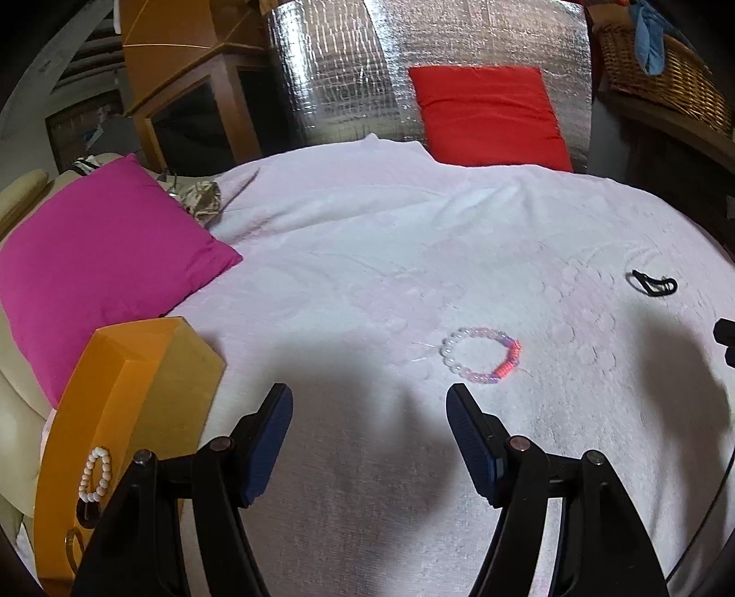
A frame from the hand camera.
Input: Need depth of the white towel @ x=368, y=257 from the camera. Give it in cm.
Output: 30.3 cm.
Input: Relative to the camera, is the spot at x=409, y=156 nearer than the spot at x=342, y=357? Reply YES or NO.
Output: NO.
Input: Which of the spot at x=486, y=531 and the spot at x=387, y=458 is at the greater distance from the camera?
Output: The spot at x=387, y=458.
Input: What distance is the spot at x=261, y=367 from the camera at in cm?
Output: 21.6 cm.
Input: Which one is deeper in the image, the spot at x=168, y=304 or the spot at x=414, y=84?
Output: The spot at x=414, y=84.
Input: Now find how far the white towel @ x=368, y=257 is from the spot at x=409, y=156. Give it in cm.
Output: 27.7 cm.
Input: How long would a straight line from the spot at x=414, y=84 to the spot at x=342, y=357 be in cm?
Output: 81.2 cm.
